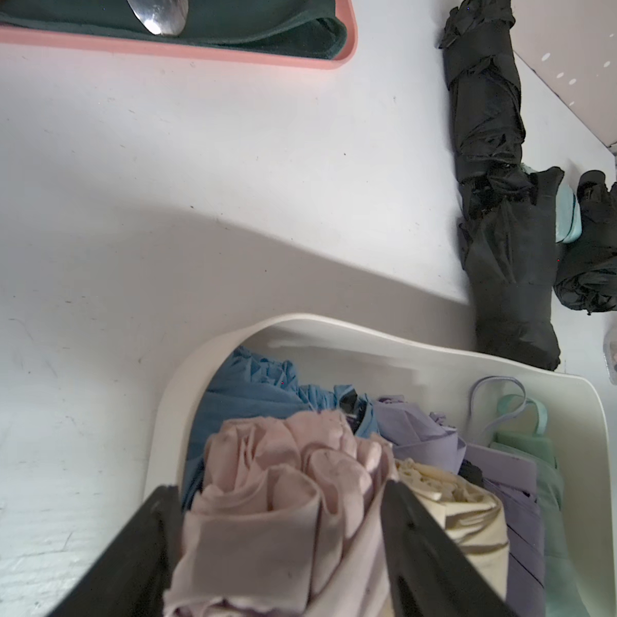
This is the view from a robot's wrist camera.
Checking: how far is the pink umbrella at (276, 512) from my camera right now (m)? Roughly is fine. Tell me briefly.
The z-distance from the camera to the pink umbrella at (276, 512) is 0.11 m.
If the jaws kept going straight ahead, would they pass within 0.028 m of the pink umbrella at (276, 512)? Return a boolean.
True
